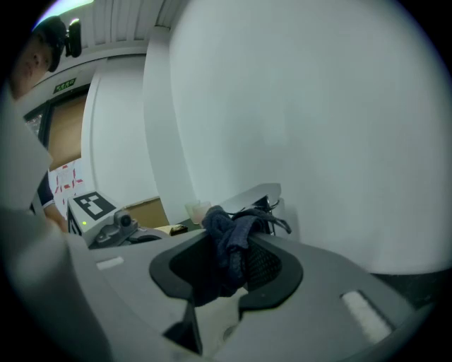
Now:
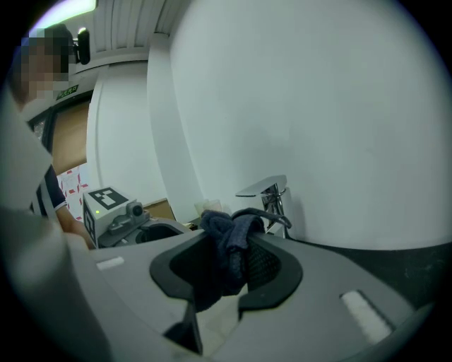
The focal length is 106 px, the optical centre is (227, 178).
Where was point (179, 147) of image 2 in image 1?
[172, 145]
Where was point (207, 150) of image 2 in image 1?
[200, 149]
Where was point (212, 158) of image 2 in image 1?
[204, 158]
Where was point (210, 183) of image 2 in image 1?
[203, 184]
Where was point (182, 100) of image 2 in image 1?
[177, 95]
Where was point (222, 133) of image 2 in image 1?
[214, 132]
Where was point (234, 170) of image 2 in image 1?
[225, 171]
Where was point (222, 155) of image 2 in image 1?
[213, 155]
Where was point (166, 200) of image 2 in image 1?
[159, 198]
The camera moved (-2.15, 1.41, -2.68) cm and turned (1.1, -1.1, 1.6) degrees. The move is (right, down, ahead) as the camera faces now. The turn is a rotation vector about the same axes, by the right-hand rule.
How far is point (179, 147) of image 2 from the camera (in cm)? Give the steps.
Same point in image 1: (172, 145)
Lens distortion: small
With the camera's turn undone = (172, 145) rotated by (-1.1, 1.1, -1.6) degrees = (174, 149)
Disparity in x = 174 − 179 = -5 px, too small to triangulate
Estimated depth ≈ 61.0 cm
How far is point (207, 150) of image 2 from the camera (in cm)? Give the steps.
Same point in image 1: (200, 149)
Lens distortion: small
With the camera's turn undone = (200, 149) rotated by (-1.1, 1.1, -1.6) degrees = (202, 152)
Disparity in x = 202 − 207 = -5 px, too small to triangulate
Estimated depth ≈ 45.1 cm
